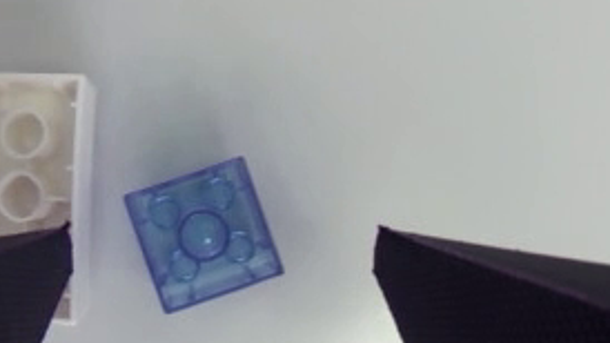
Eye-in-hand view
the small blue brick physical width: 0.031 m
